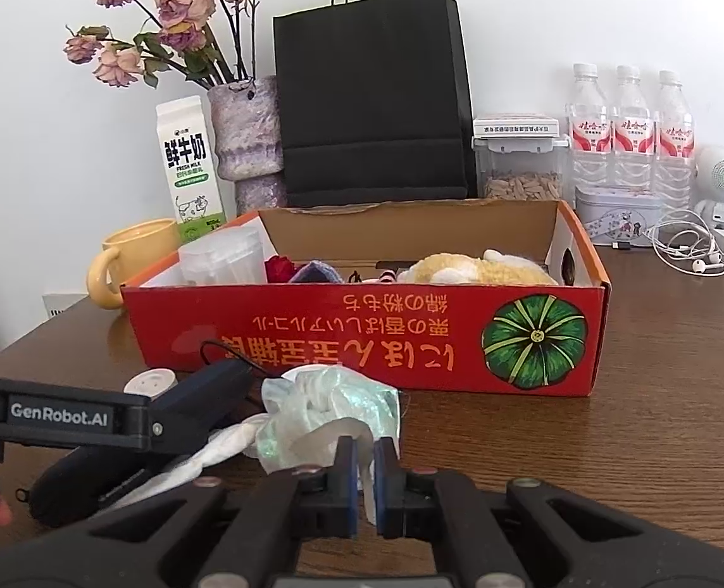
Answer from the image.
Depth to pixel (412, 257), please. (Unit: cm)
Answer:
48.8 cm
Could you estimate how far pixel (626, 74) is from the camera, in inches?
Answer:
20.1 in
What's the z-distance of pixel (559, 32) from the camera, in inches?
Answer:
21.3 in
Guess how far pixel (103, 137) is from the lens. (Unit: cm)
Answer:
88.4 cm
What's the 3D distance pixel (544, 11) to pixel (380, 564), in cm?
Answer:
67.5 cm
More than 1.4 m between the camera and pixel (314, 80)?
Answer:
Nope
